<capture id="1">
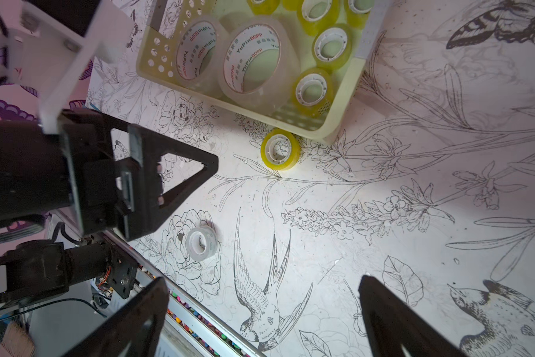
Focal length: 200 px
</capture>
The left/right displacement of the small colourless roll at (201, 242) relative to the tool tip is 4.0 inches to the left.
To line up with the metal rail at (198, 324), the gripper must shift left.
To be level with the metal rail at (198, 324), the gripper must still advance 4.7 inches.
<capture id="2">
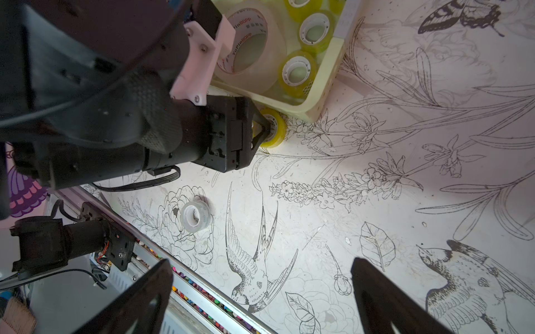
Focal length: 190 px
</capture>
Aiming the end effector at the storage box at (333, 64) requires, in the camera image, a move up.
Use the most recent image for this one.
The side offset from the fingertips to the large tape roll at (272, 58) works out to 0.4 inches to the right.
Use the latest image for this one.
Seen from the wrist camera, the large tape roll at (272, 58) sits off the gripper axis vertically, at 3.7 inches up.
